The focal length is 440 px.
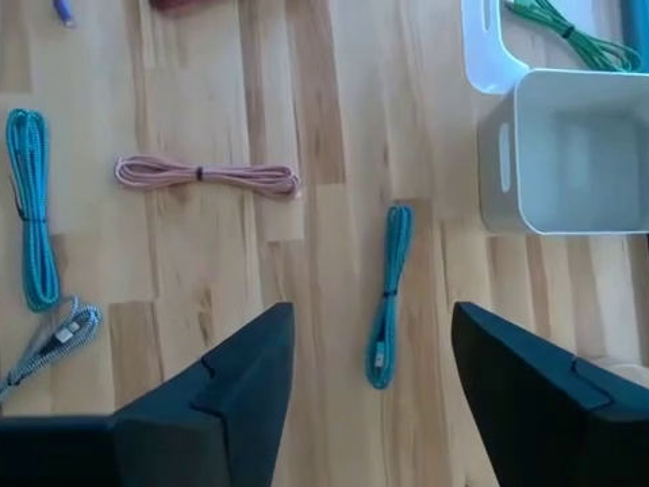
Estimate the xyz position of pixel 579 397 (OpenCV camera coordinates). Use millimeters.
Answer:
(36, 22, 60)

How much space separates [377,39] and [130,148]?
0.26 meters

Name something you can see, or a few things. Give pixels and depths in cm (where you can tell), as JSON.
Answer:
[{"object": "short teal cable", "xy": [387, 292]}, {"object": "opaque bin", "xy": [601, 149], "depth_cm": 44.8}]

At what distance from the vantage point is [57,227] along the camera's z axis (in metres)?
0.39

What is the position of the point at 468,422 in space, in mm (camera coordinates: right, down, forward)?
(141, 175, 421)

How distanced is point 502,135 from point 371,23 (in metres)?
0.17

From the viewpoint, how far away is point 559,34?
44.3 centimetres

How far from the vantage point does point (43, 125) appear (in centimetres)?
38.4

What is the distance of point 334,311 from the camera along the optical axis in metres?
0.41

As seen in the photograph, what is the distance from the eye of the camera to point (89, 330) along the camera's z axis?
0.37 metres

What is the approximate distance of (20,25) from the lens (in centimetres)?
39.0

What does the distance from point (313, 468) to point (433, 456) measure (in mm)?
116

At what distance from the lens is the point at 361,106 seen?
16.71 inches

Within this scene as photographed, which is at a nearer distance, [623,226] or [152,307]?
[152,307]

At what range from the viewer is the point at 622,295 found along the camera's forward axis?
0.45m

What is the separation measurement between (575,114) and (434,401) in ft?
1.06

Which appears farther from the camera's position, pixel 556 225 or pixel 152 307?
pixel 556 225
